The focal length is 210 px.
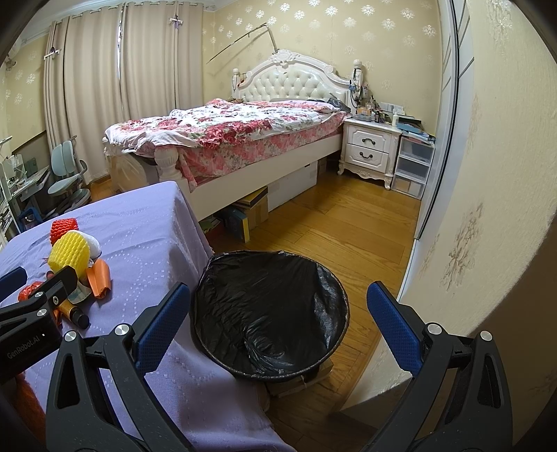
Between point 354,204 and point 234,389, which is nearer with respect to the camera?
point 234,389

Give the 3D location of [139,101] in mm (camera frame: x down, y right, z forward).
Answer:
(-1706, -1901, 2116)

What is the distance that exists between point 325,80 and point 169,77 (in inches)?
86.88

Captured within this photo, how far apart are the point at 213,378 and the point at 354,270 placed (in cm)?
94.8

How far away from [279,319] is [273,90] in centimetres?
269.1

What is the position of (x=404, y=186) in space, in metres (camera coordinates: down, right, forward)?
(-0.354, 1.137, 1.686)

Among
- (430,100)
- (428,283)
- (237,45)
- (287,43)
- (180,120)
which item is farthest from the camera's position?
(237,45)

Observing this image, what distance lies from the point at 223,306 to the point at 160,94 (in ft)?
10.53

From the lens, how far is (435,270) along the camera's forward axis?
1.154ft

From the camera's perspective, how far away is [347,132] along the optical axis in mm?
1749

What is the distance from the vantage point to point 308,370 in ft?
0.81

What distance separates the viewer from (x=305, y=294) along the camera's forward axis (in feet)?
1.36

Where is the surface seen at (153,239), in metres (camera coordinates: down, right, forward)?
(0.022, -0.191, 0.288)

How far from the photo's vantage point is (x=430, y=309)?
275 mm

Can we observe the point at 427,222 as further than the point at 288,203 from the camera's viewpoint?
No

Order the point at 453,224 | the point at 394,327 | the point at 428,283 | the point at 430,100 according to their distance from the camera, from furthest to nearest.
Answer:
1. the point at 430,100
2. the point at 428,283
3. the point at 453,224
4. the point at 394,327

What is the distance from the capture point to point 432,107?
4.708 ft

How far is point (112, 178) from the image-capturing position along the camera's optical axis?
1.80 meters

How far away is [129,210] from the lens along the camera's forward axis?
1.207ft

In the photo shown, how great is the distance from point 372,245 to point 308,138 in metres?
0.84

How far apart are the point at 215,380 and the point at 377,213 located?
150.6cm

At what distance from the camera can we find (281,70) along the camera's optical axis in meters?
2.13

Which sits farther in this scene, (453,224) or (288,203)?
(288,203)
